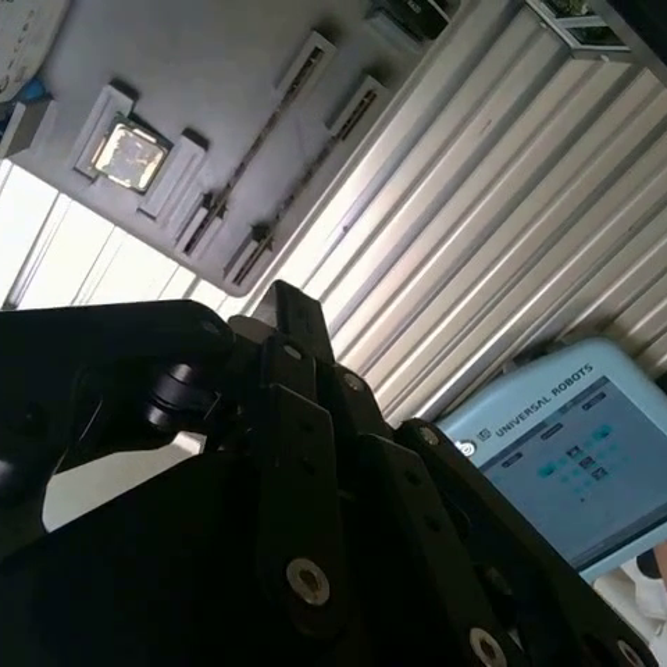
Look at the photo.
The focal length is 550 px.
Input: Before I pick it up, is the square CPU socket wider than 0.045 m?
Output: No
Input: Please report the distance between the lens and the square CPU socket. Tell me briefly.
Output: 0.318 m.
